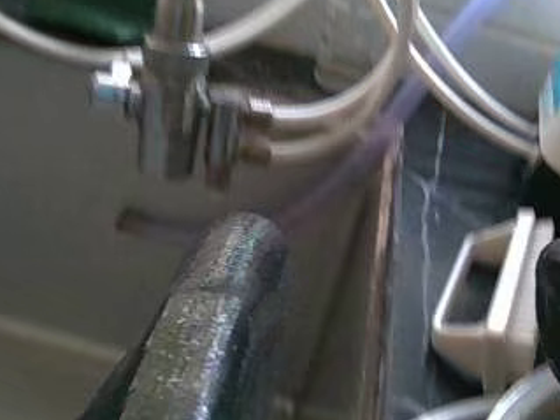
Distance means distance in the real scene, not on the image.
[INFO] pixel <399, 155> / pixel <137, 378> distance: 29.8 cm
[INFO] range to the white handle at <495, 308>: 23.1 cm
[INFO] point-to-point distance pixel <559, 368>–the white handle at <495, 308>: 14.4 cm
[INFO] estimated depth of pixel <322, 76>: 40.4 cm
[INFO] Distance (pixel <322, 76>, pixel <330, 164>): 5.7 cm
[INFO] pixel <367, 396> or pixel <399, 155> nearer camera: pixel <367, 396>
